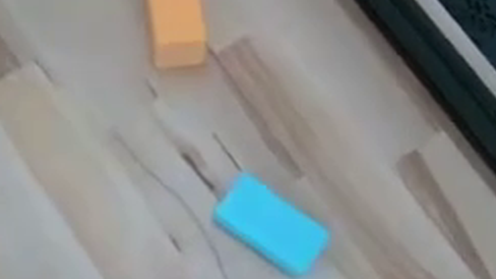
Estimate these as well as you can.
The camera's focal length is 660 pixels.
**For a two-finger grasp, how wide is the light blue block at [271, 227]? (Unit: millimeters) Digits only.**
33

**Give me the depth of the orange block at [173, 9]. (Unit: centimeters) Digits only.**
38.0

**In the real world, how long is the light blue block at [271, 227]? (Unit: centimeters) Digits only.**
6.4

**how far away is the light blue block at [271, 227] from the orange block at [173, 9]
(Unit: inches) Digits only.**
5.4

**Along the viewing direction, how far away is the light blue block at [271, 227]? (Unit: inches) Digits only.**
14.5

